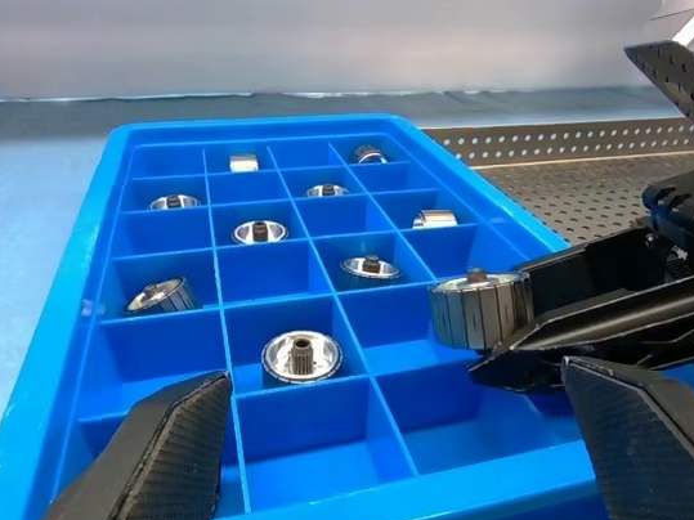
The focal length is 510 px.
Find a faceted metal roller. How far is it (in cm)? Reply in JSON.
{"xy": [479, 308], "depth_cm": 18.1}
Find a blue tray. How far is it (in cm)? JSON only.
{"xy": [384, 492], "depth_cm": 12.4}
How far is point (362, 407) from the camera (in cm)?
19.7
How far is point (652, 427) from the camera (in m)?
0.074
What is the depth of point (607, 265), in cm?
19.6
